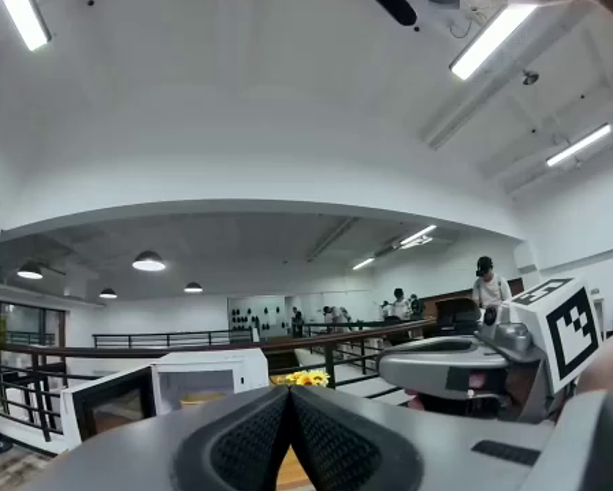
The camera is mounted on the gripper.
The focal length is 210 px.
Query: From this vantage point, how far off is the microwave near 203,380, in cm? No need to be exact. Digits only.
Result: 69
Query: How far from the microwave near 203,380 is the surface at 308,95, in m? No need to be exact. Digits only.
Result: 2.96
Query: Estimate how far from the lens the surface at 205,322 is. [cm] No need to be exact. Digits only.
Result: 529
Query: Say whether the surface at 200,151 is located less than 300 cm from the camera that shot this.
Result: Yes
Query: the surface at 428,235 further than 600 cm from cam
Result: No
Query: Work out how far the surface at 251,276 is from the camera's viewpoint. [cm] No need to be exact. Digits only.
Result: 601
